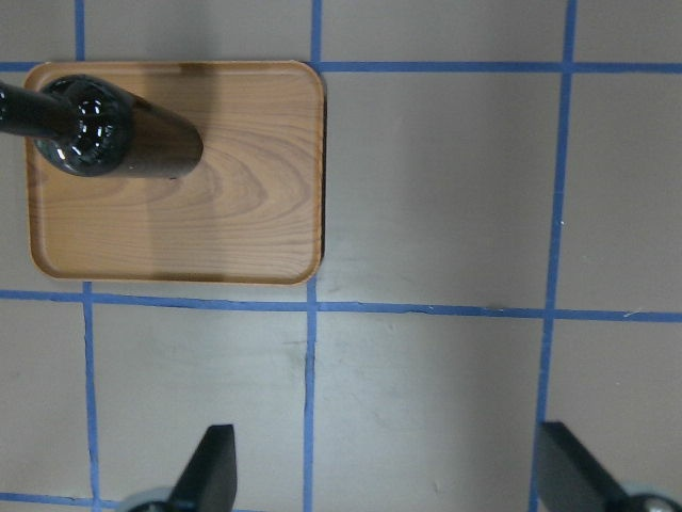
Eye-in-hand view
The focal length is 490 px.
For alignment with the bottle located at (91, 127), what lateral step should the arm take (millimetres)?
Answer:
186 millimetres left, approximately.
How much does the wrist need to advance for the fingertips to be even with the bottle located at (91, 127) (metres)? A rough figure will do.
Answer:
0.19 metres more.
